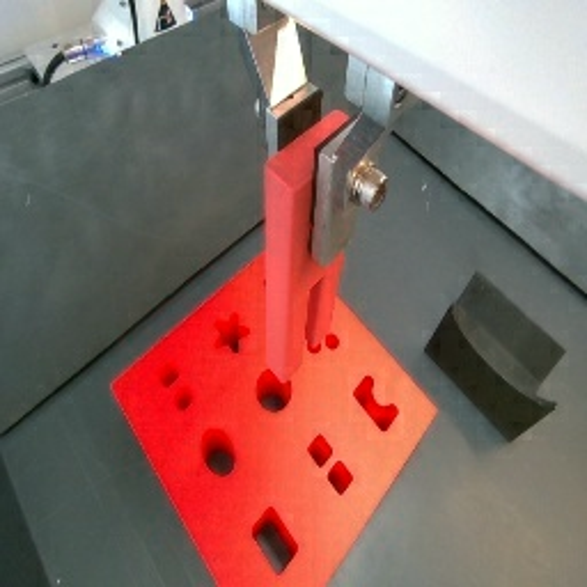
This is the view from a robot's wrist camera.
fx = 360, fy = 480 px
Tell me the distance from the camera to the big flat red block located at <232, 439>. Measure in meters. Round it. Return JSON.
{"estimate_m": 0.33}
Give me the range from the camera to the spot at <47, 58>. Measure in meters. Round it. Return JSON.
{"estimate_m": 0.59}
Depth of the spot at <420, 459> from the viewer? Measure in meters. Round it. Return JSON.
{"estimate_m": 0.38}
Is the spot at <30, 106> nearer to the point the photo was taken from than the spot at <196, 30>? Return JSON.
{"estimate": true}
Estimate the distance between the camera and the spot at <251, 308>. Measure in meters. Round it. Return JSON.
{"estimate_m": 0.39}
